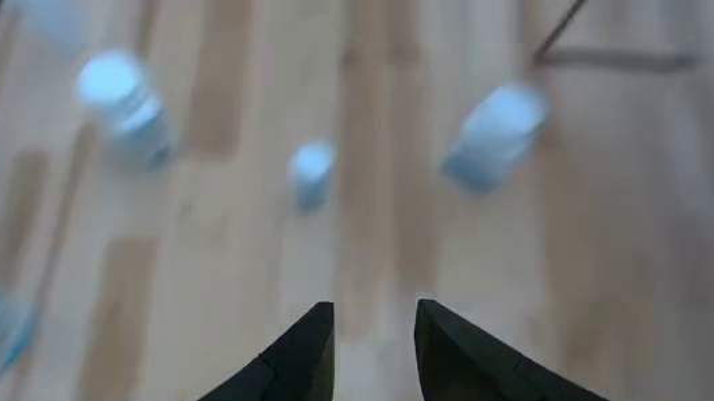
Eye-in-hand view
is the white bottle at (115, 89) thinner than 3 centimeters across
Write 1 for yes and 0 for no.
0

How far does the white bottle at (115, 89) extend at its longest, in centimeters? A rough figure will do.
Approximately 9 centimeters

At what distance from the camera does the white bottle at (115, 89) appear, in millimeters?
Approximately 290 millimeters

